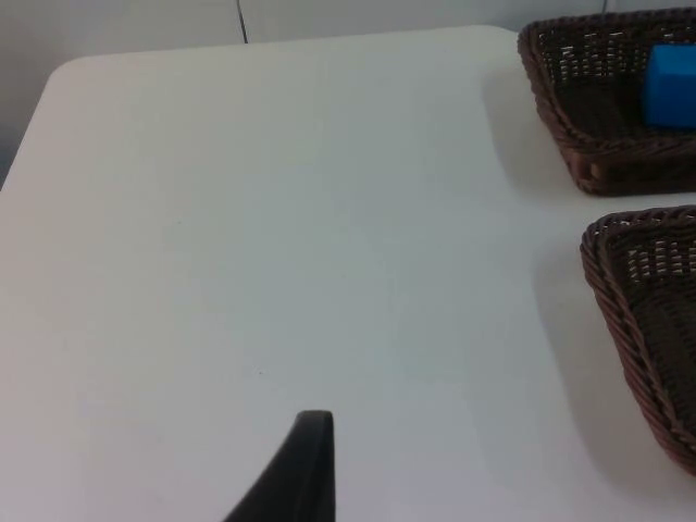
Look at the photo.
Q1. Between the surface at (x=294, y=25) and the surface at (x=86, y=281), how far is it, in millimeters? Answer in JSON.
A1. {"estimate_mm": 372}

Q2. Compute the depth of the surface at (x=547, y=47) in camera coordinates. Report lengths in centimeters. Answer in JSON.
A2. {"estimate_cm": 61.3}

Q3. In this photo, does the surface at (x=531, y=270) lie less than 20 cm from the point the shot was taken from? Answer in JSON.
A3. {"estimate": false}

